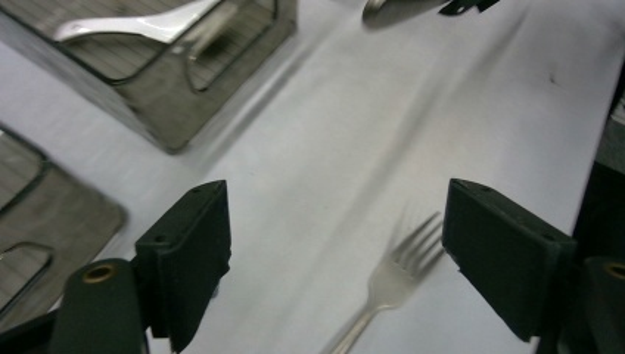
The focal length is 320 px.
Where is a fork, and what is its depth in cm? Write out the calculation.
Location: (404, 267)
Endpoints: (373, 273), (404, 300)
Span in the image = sqrt((404 - 373)**2 + (300 - 273)**2) = 41 px
Actual span ~ 2.3 cm
Depth = focal length * actual span / span in the image = 320 * 2.3 / 41 = 18.0 cm
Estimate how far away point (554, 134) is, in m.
0.24
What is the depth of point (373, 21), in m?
0.15
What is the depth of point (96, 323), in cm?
5.2
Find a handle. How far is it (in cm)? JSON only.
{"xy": [367, 313], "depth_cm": 18.4}
